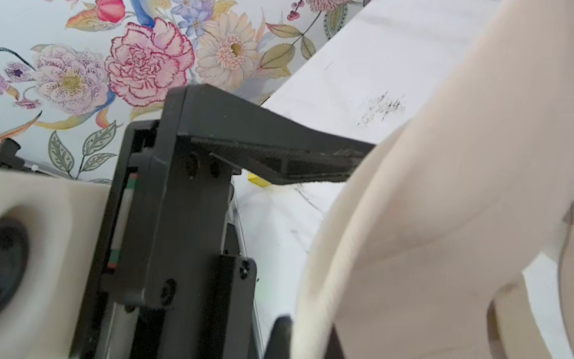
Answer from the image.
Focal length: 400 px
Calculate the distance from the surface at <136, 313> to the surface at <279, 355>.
The actual distance between the surface at <136, 313> and the surface at <279, 355> is close to 63 mm.
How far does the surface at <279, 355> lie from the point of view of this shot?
The surface at <279, 355> appears at a camera distance of 85 mm.
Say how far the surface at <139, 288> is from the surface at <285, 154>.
The distance from the surface at <139, 288> to the surface at <285, 154> is 55 mm.
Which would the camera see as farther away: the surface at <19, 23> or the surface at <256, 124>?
Measured from the camera, the farther of the surface at <19, 23> and the surface at <256, 124> is the surface at <19, 23>.
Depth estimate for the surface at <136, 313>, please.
The camera sees the surface at <136, 313> at a depth of 129 mm.
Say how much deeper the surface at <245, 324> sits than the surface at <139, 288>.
The additional distance from the camera to the surface at <245, 324>, beyond the surface at <139, 288>, is 41 mm.
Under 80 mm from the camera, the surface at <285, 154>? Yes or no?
no
